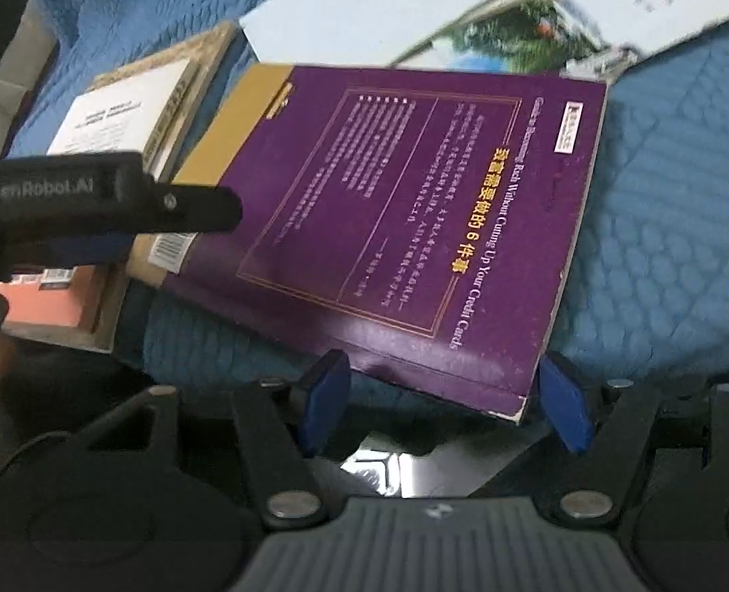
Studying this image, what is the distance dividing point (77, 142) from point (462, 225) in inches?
12.14

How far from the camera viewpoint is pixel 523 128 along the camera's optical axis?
0.628 ft

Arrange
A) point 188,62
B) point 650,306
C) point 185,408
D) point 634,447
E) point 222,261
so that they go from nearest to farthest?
point 634,447 < point 185,408 < point 650,306 < point 222,261 < point 188,62

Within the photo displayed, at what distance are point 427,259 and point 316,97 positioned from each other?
5.12 inches

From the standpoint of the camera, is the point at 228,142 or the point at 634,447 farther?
the point at 228,142

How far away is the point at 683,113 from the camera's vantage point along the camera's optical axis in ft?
0.599

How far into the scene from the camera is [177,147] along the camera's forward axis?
0.290 m

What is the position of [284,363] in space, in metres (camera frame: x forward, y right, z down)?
(0.199, -0.032, 0.027)

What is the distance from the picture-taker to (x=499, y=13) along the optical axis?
0.242 metres

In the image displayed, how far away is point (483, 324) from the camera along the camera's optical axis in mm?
156

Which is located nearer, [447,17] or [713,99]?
[713,99]

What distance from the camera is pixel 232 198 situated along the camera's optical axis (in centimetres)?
19.0

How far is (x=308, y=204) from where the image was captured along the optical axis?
22.0 centimetres

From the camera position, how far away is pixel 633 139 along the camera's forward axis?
0.616 feet

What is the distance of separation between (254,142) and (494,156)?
0.433 feet

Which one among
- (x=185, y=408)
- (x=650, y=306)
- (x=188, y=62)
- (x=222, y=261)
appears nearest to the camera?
(x=185, y=408)

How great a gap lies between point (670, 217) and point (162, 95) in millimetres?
311

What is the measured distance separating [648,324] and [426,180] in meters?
0.102

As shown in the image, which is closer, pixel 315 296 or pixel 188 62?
pixel 315 296

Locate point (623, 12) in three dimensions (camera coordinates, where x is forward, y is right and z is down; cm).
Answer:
(21.1, 13.6, -15.1)

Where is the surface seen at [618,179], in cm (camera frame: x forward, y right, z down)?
(18.4, 10.4, -4.7)

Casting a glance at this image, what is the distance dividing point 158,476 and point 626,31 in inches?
10.56

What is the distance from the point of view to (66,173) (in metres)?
0.123
